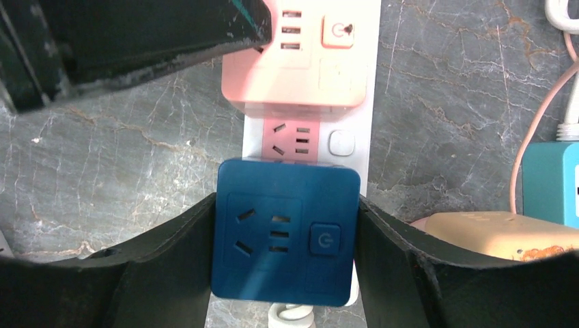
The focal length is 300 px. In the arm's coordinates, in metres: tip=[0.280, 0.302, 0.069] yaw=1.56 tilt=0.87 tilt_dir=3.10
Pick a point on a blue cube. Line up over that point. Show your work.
Blue cube: pixel (285, 236)
Going straight down, the gripper lands at: (284, 198)
Gap right in the picture: about -0.001 m
Gap up in the picture: about -0.011 m
Picture right, in the arm's axes = (cos(yaw), sin(yaw)) = (cos(1.56), sin(1.56)) = (0.011, 1.000)
Picture up, in the arm's axes = (-sin(yaw), cos(yaw)) = (-1.000, 0.011)
Move = gap right * picture right + gap up * picture up = -0.001 * (0.011, 1.000) + (-0.011) * (-1.000, 0.011) = (0.011, -0.001) m
Goal = tip + move = (0.280, 0.302) + (0.011, -0.001) = (0.291, 0.301) m
Distance to move = sqrt(0.011^2 + (-0.001)^2) = 0.011 m
Lined up to begin with (within 0.02 m)? 0.011 < 0.02, so yes
